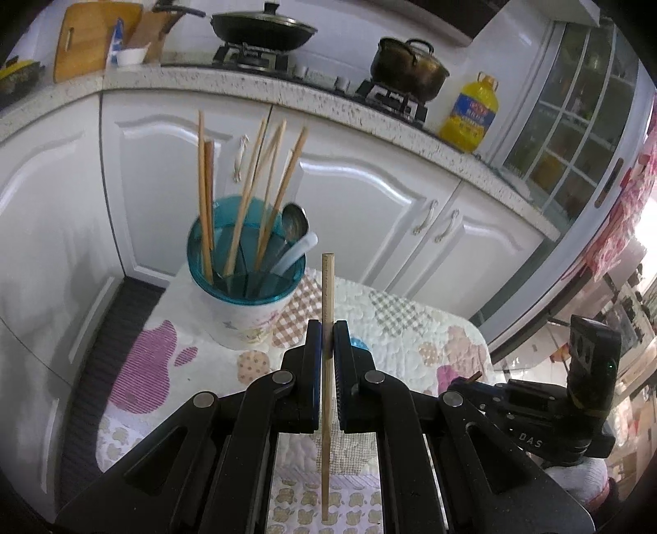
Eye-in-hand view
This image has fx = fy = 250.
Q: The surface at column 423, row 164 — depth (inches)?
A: about 18.9 inches
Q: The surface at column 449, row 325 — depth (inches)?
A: about 17.5 inches
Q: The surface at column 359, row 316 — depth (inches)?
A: about 15.4 inches
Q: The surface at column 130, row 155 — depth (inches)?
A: about 17.0 inches
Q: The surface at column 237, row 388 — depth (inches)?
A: about 9.9 inches
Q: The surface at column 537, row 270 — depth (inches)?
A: about 25.5 inches
